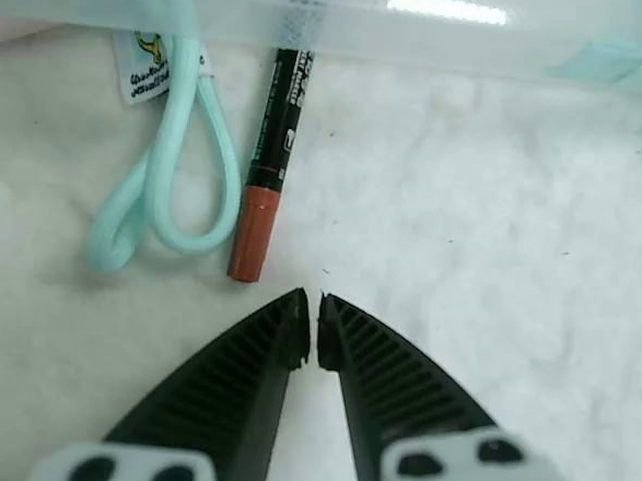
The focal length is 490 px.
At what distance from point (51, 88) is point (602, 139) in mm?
185

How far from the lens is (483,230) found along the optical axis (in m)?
0.17

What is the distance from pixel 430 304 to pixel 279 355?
71 millimetres

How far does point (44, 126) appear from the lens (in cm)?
15.2

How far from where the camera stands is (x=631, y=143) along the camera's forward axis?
177mm

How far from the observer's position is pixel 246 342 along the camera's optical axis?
0.12 meters

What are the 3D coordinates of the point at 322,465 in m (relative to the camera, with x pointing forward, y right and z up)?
(0.158, 0.000, -0.071)

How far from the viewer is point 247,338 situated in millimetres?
116

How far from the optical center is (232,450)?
82 millimetres

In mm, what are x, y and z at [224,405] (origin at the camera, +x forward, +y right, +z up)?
(94, -18, -31)

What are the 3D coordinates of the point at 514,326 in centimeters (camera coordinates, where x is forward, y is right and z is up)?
(17.0, 6.8, -3.0)

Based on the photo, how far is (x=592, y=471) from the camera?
0.17 m

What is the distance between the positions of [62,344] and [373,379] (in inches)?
3.86

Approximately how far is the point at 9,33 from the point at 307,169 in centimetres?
9.7

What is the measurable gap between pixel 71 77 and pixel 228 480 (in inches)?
5.15

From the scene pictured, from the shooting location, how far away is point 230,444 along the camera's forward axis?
84 mm

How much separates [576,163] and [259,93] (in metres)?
0.12

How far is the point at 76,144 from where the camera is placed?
15.3 cm
